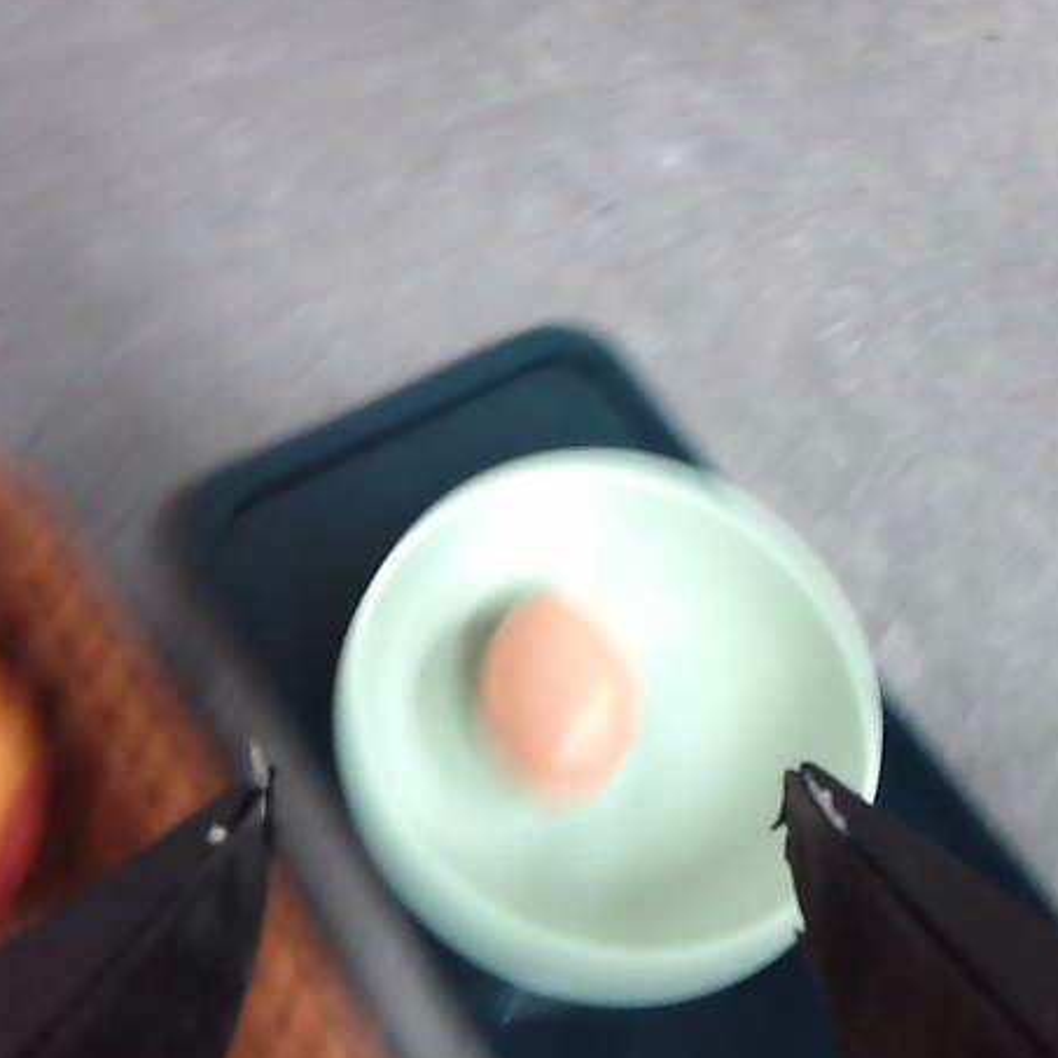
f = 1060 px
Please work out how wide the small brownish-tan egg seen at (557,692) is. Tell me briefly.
Something like 53 mm.
